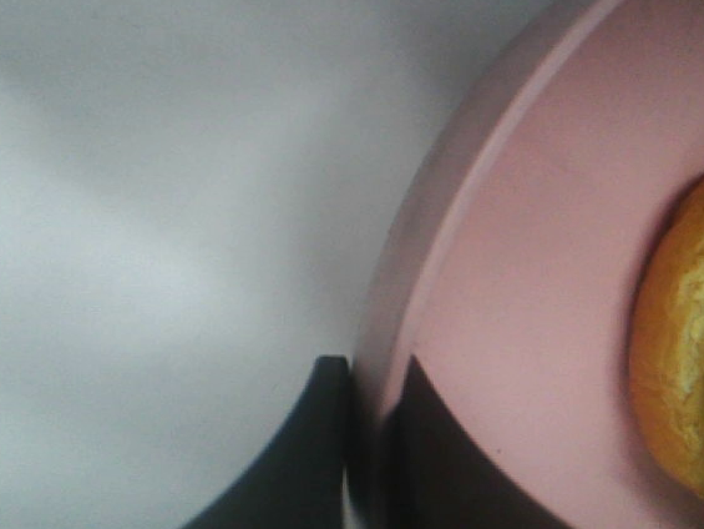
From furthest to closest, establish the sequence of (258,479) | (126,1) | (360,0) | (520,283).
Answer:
(360,0) > (126,1) > (520,283) > (258,479)

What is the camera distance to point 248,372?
0.721 ft

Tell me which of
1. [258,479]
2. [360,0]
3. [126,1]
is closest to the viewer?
[258,479]

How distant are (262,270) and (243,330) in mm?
22

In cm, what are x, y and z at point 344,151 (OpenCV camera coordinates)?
(-0.3, -4.0, 21.7)

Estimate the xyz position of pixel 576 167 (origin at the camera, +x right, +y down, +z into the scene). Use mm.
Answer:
(48, -21, 132)

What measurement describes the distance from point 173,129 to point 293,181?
0.042 metres

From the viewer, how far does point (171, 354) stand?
0.680 feet

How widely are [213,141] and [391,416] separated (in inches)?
5.11

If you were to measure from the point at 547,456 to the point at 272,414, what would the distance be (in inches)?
4.38

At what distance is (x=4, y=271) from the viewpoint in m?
0.182

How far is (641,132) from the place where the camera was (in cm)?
13.6

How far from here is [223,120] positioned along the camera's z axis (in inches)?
7.80

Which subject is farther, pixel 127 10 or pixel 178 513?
pixel 178 513

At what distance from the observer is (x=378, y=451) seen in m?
0.100

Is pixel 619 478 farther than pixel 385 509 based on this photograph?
Yes

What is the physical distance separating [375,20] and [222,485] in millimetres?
171

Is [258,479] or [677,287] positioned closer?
[258,479]

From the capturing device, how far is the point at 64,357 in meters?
0.194

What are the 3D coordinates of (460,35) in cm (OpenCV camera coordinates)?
(4.0, -8.4, 22.6)

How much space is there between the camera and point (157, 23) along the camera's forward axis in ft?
0.605

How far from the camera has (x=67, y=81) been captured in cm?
17.8
